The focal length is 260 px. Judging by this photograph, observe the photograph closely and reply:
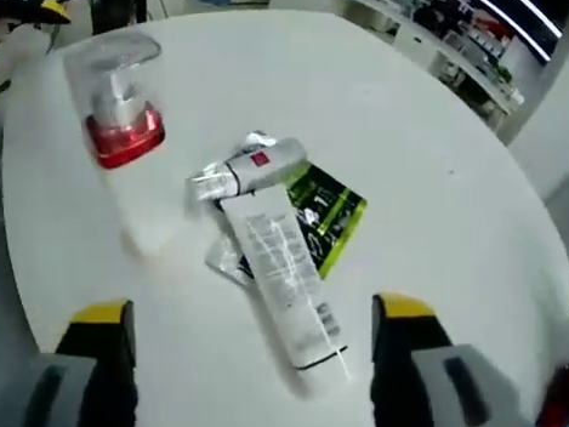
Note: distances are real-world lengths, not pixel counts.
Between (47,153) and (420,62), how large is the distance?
2342 mm

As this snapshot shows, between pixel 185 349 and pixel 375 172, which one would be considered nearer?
pixel 185 349

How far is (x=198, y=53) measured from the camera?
0.372m

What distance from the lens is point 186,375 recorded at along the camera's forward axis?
15.2 cm

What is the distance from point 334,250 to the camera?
0.782ft

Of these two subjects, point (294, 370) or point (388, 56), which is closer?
point (294, 370)

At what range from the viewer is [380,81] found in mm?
502

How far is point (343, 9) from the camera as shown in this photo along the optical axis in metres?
2.004

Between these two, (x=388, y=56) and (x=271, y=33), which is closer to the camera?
(x=271, y=33)

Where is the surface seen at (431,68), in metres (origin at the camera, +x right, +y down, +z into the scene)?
(1.309, -1.175, 1.663)

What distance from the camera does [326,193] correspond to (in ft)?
0.887

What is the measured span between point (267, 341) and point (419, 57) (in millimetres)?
2287

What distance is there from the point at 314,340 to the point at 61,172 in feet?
0.953

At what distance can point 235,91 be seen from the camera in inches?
13.11

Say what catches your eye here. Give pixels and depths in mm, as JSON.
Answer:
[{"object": "long white tube", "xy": [286, 279], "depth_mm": 184}, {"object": "green-black sachet", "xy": [329, 215], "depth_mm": 257}, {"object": "shorter silver-capped tube", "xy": [254, 166], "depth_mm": 224}]

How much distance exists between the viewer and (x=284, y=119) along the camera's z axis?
32.6 cm

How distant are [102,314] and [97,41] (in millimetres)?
569

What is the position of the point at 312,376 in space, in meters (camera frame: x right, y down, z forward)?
(0.027, 0.134, 0.178)
